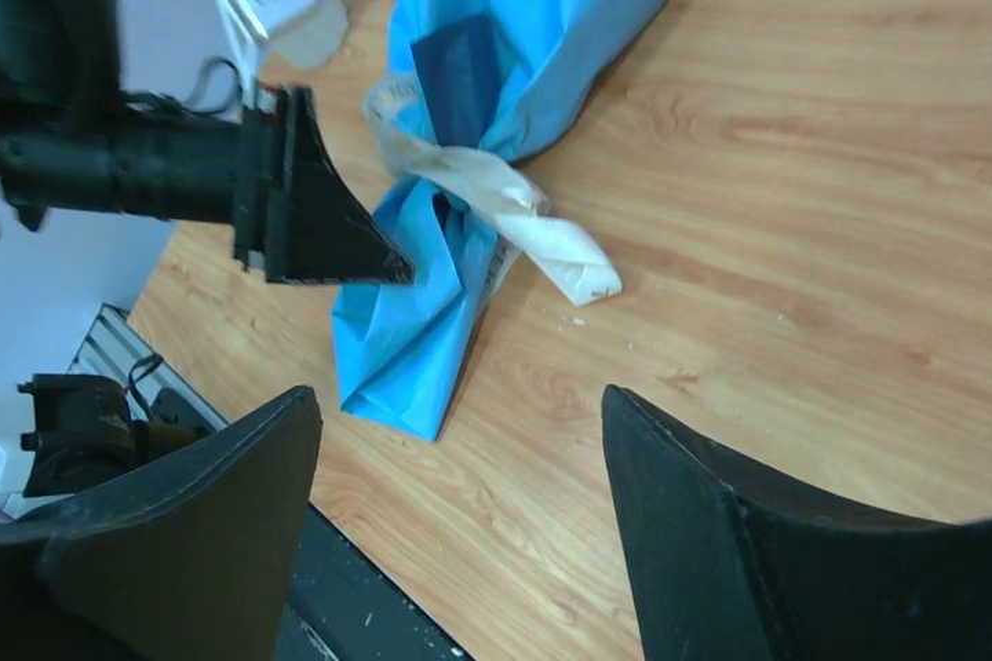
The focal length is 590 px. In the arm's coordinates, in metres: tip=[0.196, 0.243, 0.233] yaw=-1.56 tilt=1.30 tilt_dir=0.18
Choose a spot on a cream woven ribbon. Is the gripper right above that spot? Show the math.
Cream woven ribbon: at (466, 171)
Where the gripper would land: (664, 487)
Gap right in the image ≈ -0.083 m
Gap up in the image ≈ 0.196 m
Image right, in the arm's axes = (cos(yaw), sin(yaw)) = (cos(-1.56), sin(-1.56)) = (0.011, -1.000)
Image up, in the arm's axes = (-sin(yaw), cos(yaw)) = (1.000, 0.011)
Move = gap right * image right + gap up * image up = -0.083 * (0.011, -1.000) + 0.196 * (1.000, 0.011) = (0.195, 0.085) m
Target = tip + move = (0.196, 0.243) + (0.195, 0.085) = (0.391, 0.328) m
Length of the move = sqrt(0.195^2 + 0.085^2) = 0.213 m
Lined up (within 0.02 m)? 0.213 >= 0.02, so no
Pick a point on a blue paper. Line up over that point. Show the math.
Blue paper: at (506, 58)
Where the gripper would land: (664, 487)
Gap right in the image ≈ -0.058 m
Gap up in the image ≈ 0.290 m
Image right, in the arm's axes = (cos(yaw), sin(yaw)) = (cos(-1.56), sin(-1.56)) = (0.011, -1.000)
Image up, in the arm's axes = (-sin(yaw), cos(yaw)) = (1.000, 0.011)
Move = gap right * image right + gap up * image up = -0.058 * (0.011, -1.000) + 0.290 * (1.000, 0.011) = (0.289, 0.061) m
Target = tip + move = (0.196, 0.243) + (0.289, 0.061) = (0.485, 0.304) m
Length of the move = sqrt(0.289^2 + 0.061^2) = 0.295 m
Already lined up (within 0.02 m)? 0.295 >= 0.02, so no
